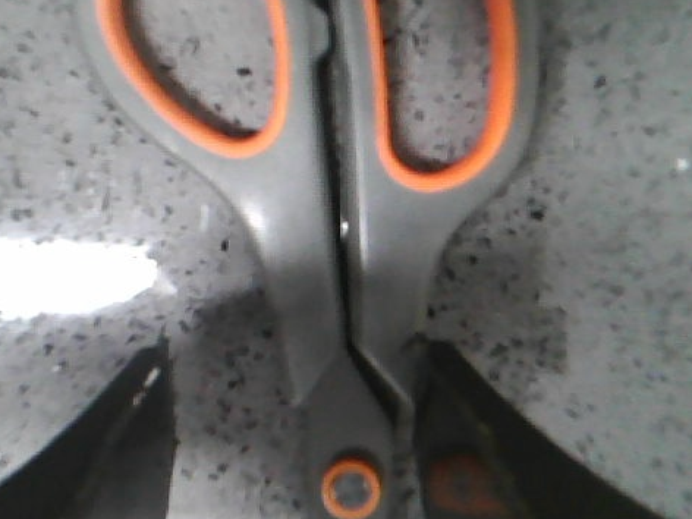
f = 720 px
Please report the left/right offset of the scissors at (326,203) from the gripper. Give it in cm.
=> 0.5 cm right
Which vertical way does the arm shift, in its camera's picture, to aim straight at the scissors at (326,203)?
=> up
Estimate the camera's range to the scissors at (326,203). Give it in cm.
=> approximately 13.0 cm
